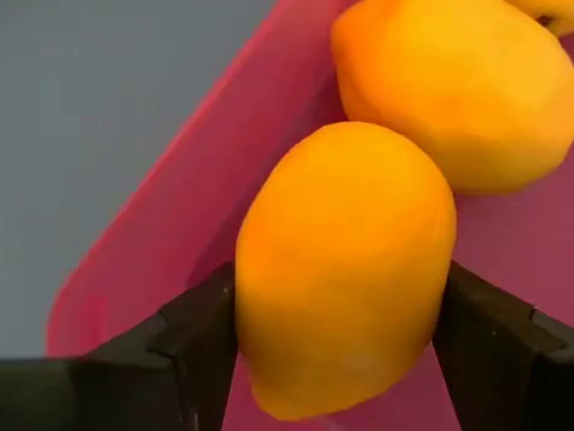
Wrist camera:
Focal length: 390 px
As far as I can tell, the point at <439, 326> is ninety-one millimetres from the camera.
From the point at <69, 47> to the point at <120, 213> it is seventy-two millimetres.
The point at <77, 205> sits one hundred fifty-one millimetres from the camera.
